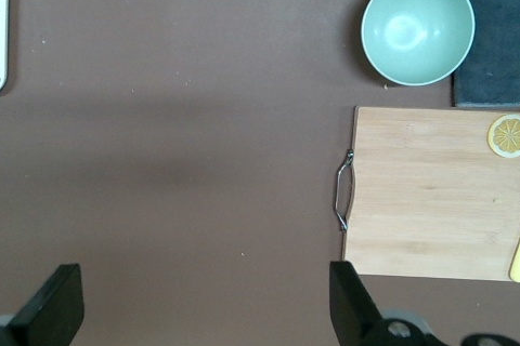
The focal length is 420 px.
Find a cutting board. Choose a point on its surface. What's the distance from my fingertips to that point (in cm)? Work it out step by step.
Where the fingertips would meet: at (207, 268), depth ≈ 16.4 cm
Cutting board: at (439, 209), depth ≈ 56.9 cm
Forward = object depth - fingertip depth = 56.9 - 16.4 = 40.5 cm
Right of the fingertips ≈ 28.9 cm
Down from the fingertips ≈ 6.7 cm
Total distance = √(forward² + right² + down²) = √(40.5² + 28.9² + 6.7²) = 50.2 cm
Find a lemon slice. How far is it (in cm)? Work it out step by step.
Position in the image: (510, 133)
Edge pixels: (510, 115), (510, 157)
Span in the image = 157 - 115 = 42 px
Actual span ≈ 5.7 cm
Depth = focal length · actual span / span in the image = 420 · 5.7 / 42 = 57.0 cm
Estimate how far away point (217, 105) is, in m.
0.565
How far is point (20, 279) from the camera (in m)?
0.607
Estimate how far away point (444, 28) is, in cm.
51.8
